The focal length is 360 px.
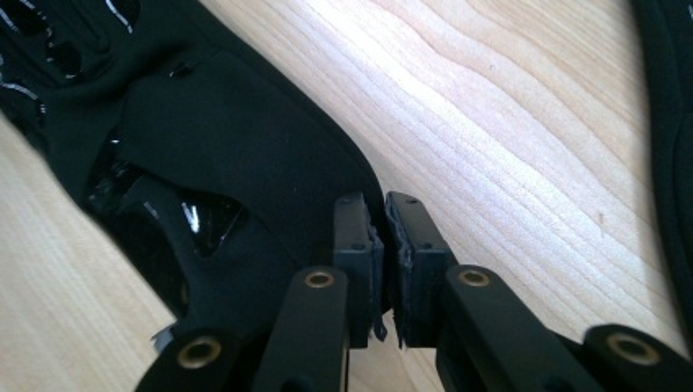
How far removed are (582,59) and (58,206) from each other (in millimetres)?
235

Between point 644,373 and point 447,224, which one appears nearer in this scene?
point 644,373

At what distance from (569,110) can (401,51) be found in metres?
0.075

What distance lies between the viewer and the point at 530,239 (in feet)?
0.459

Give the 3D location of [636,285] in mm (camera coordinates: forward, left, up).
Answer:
(135, -112, -34)

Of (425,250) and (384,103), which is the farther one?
(384,103)

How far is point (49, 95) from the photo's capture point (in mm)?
117

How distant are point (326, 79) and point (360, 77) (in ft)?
0.049

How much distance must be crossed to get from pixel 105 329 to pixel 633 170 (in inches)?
8.74

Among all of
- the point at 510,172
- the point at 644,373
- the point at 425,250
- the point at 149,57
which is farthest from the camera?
the point at 510,172

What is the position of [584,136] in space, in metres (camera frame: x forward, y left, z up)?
(0.146, -0.099, 0.025)

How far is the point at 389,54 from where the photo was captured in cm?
15.7

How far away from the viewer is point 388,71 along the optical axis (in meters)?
0.155

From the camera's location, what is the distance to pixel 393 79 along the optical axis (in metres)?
0.154

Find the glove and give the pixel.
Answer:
(221, 147)

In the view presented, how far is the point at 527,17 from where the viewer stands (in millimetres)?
157

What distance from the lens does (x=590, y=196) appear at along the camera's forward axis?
0.142m

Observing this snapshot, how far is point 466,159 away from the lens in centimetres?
14.7
